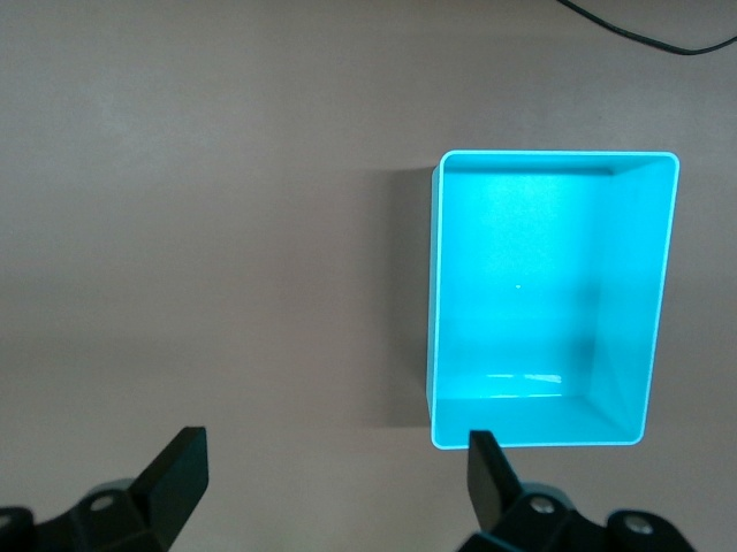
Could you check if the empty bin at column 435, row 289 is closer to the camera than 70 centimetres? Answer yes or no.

yes

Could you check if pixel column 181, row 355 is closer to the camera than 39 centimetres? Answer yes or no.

no

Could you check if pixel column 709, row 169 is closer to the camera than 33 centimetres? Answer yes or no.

no

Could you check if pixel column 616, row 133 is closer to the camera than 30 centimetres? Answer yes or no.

no

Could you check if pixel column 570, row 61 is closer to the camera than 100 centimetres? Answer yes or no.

yes

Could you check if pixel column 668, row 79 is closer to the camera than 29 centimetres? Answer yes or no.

no

